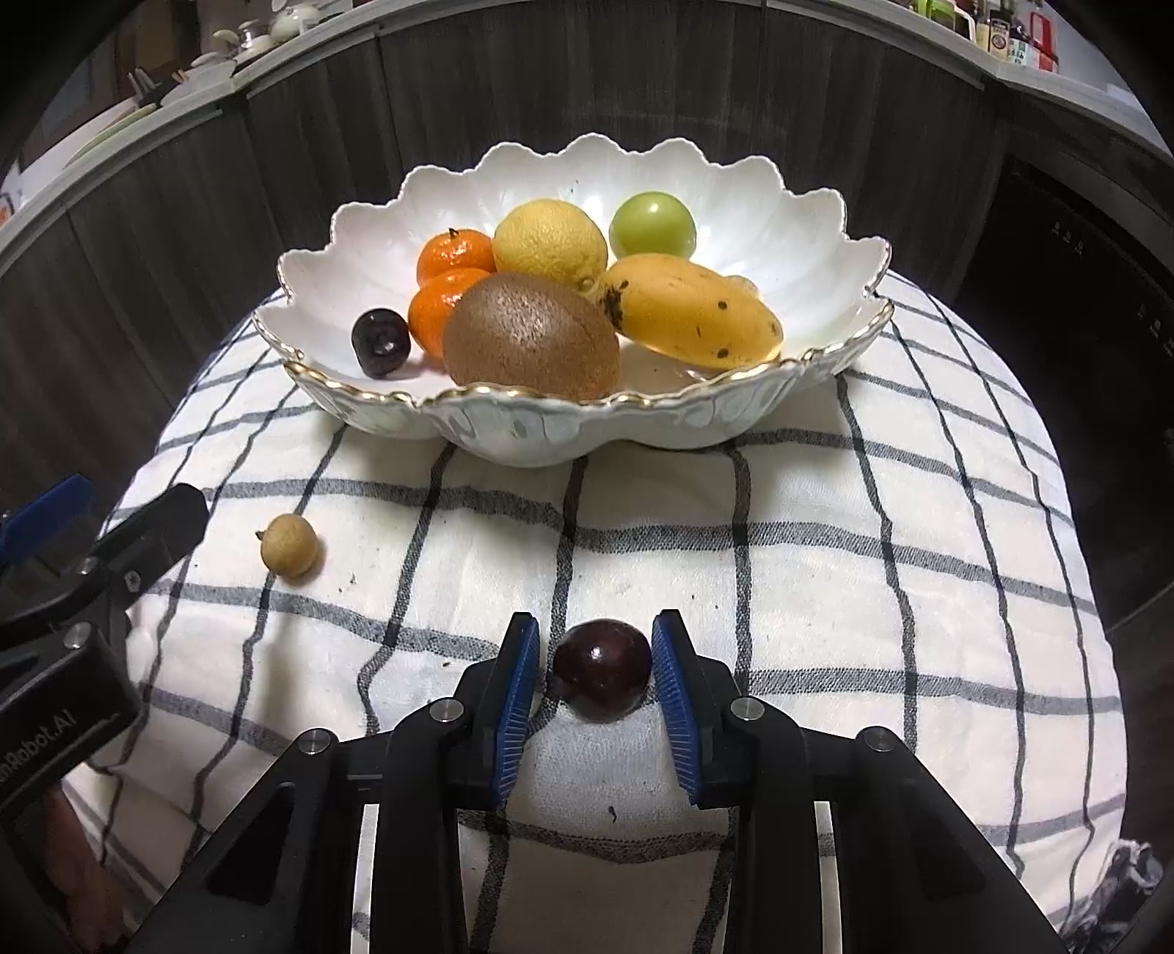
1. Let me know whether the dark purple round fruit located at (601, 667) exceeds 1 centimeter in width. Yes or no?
Yes.
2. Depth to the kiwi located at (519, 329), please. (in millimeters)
From the lens, the kiwi located at (519, 329) is about 136 millimeters away.
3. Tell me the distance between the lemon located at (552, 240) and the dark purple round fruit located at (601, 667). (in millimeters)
The dark purple round fruit located at (601, 667) lies at a distance from the lemon located at (552, 240) of about 171 millimeters.
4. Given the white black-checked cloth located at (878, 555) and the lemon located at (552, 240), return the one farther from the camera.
Given the white black-checked cloth located at (878, 555) and the lemon located at (552, 240), the farther one from the lens is the lemon.
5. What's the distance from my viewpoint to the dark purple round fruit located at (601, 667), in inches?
The range from the camera to the dark purple round fruit located at (601, 667) is 4.2 inches.
